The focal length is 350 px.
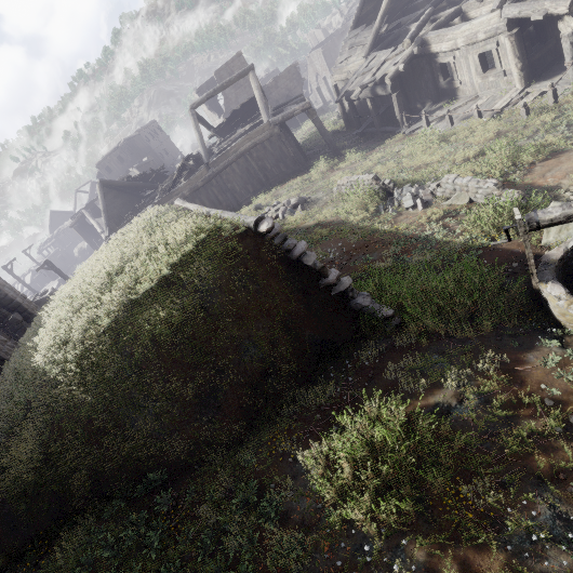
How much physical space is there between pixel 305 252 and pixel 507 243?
449 cm

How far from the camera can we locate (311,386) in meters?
6.02

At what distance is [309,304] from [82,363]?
4.18 meters

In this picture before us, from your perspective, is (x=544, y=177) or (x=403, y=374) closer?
(x=403, y=374)

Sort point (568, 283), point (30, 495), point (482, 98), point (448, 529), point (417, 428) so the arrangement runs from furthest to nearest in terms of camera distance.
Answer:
point (482, 98)
point (568, 283)
point (30, 495)
point (417, 428)
point (448, 529)

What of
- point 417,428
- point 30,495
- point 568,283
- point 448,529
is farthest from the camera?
point 568,283

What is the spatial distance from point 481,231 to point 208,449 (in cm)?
764

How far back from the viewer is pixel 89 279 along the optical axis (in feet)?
25.0

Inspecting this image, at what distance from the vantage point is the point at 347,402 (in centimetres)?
552

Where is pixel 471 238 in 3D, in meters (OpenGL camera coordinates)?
(4.17, 1.06, -8.23)

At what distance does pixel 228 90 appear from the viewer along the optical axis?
137 feet

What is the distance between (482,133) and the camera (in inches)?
554

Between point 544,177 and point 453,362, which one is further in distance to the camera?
point 544,177

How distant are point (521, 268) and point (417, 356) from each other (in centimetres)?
284

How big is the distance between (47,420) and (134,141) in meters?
49.5

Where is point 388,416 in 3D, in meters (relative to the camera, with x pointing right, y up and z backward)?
(1.42, -1.85, -4.88)

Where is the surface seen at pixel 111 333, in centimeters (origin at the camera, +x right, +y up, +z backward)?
(-310, -84, -589)

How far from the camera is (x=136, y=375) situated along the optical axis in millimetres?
5593

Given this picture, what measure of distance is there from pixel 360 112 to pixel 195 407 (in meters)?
26.4

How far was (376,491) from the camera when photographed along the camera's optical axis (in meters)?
4.22

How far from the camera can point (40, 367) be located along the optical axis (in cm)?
609

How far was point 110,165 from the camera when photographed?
46.0 m

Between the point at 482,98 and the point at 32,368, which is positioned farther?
the point at 482,98
